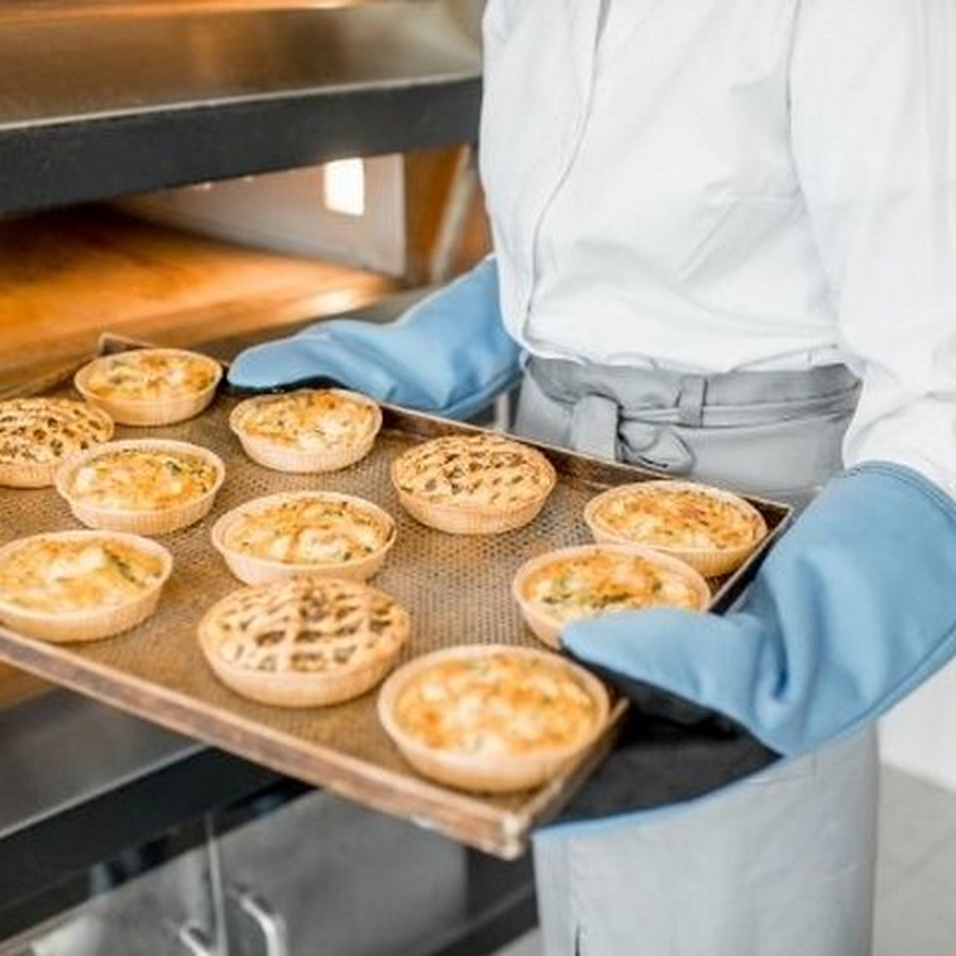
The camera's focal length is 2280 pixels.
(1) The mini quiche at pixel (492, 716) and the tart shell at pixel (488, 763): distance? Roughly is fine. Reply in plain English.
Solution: The segment joining the mini quiche at pixel (492, 716) and the tart shell at pixel (488, 763) has a length of 7 cm.
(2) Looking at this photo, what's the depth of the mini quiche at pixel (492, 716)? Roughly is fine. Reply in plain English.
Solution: The mini quiche at pixel (492, 716) sits 136 cm from the camera.
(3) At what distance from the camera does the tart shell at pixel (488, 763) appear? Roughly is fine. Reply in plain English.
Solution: Relative to the camera, the tart shell at pixel (488, 763) sits at a depth of 129 cm.
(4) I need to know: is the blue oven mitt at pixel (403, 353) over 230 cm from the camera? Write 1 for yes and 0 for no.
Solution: 0
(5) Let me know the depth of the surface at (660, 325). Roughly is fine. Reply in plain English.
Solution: In camera coordinates, the surface at (660, 325) has a depth of 162 cm.
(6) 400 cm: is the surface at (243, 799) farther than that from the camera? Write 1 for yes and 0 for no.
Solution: 0
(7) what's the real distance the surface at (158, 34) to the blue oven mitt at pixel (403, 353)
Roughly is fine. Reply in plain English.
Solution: The segment joining the surface at (158, 34) and the blue oven mitt at pixel (403, 353) has a length of 32 cm.
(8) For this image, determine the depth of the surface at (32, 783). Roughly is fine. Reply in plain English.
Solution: The depth at the surface at (32, 783) is 179 cm.
